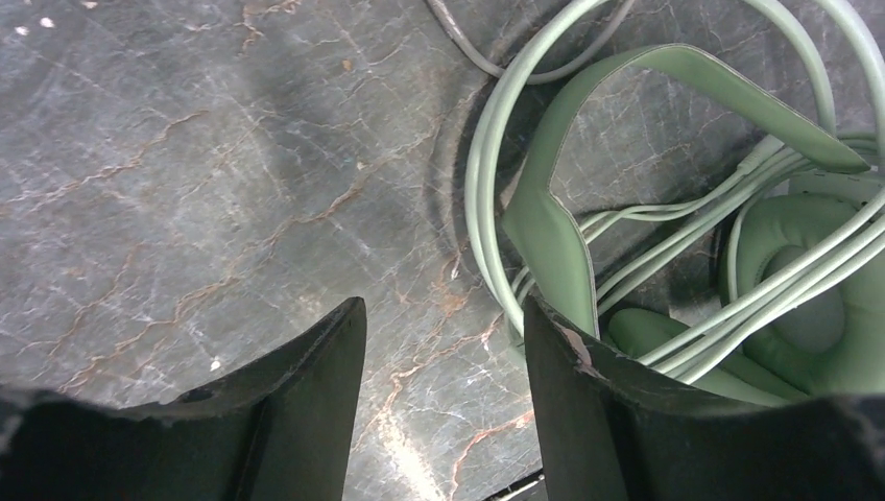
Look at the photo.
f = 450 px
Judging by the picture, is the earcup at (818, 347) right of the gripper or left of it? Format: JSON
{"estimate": "right"}
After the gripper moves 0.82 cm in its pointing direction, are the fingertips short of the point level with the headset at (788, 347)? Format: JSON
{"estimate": true}
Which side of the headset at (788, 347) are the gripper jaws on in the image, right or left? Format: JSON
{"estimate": "left"}
